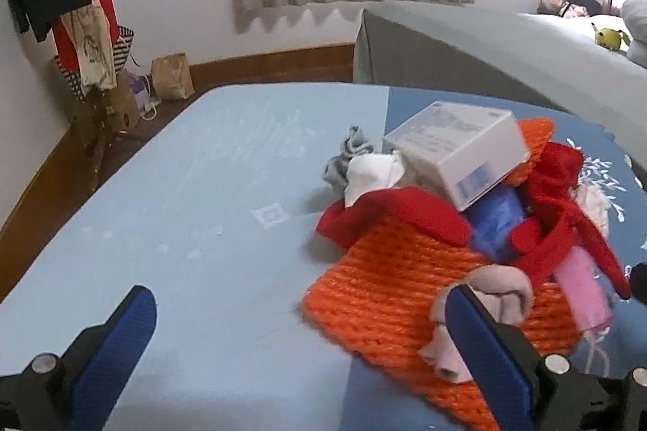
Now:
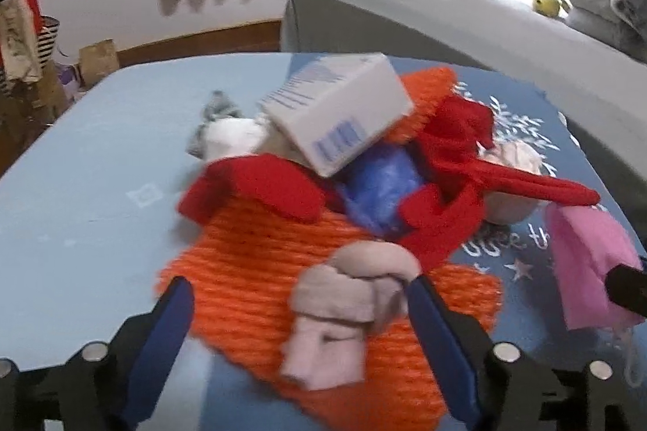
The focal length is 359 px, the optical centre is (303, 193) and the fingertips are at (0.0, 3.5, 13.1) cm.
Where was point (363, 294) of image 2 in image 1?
[493, 307]
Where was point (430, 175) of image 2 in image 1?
[531, 210]
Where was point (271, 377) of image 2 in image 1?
[407, 377]
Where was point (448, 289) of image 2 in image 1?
[545, 303]
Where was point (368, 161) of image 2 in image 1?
[488, 198]
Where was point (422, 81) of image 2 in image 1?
[530, 131]
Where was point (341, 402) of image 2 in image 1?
[467, 396]
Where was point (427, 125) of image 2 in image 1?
[534, 169]
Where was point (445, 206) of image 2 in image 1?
[544, 236]
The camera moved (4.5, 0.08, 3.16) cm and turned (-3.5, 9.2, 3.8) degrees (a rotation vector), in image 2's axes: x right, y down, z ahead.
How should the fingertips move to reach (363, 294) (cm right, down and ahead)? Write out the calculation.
Same point in image 1: (493, 307)
Lens distortion: too large to triangulate
Depth by eye ≈ 12.5 cm
Right of the camera ≈ 2.2 cm
Down from the camera ≈ 3.7 cm
Offset = (right, down, depth) − fingertips = (2.2, 3.7, 12.5) − (0.0, 3.5, 13.1) = (2.2, 0.2, -0.6) cm
Between the fingers? maybe
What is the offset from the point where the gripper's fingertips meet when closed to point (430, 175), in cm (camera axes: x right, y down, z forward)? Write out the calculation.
Same point in image 1: (531, 210)
Lens distortion: too large to triangulate
Depth by eye ≈ 18.4 cm
Right of the camera ≈ 6.8 cm
Down from the camera ≈ -1.0 cm
Offset = (right, down, depth) − fingertips = (6.8, -1.0, 18.4) − (0.0, 3.5, 13.1) = (6.8, -4.5, 5.3) cm
Between the fingers? no
